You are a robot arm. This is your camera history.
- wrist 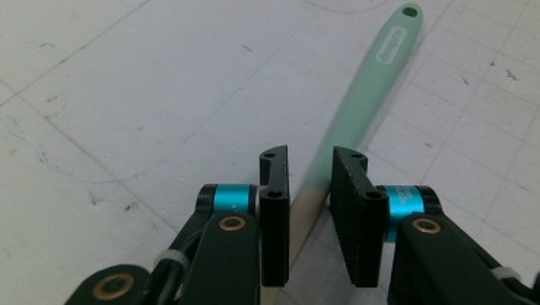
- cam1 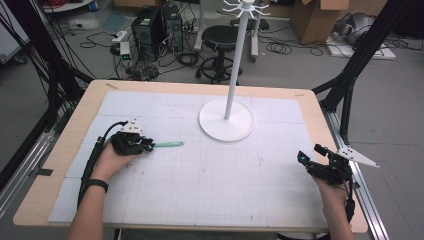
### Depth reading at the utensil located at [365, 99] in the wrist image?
5.1in

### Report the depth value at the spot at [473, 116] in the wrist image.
5.0in

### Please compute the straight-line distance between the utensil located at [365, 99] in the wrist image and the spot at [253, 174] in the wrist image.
2.2in

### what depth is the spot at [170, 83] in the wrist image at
5.5in

